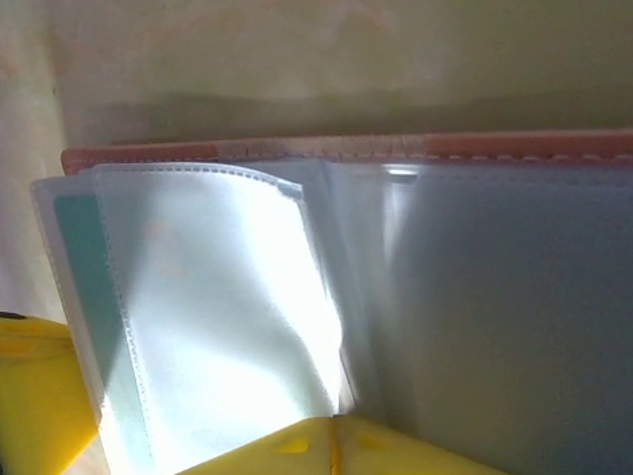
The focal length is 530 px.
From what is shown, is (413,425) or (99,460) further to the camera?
(99,460)

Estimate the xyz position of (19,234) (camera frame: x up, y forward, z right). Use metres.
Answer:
(0.001, 0.187, -0.105)

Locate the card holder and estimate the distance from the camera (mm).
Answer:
(564,343), 64 mm

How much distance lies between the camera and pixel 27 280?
0.195m

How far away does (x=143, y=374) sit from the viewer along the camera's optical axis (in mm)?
124

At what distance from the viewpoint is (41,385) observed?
0.396 feet

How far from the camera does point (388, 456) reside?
0.074m

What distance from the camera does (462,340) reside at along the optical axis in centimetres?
7.3

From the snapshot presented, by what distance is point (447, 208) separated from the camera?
0.069m

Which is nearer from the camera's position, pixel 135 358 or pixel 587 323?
pixel 587 323

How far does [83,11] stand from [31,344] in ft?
0.265

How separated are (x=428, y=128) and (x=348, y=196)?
0.051 ft

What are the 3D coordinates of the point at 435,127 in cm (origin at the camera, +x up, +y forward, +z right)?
(1.5, 7.0, 1.6)

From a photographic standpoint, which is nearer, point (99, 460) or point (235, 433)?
point (235, 433)

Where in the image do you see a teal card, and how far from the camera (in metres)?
(92, 248), 0.115 metres

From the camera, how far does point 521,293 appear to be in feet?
0.214

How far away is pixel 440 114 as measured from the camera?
0.226ft

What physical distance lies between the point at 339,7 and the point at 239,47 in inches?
0.88

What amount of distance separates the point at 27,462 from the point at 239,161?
3.33 inches
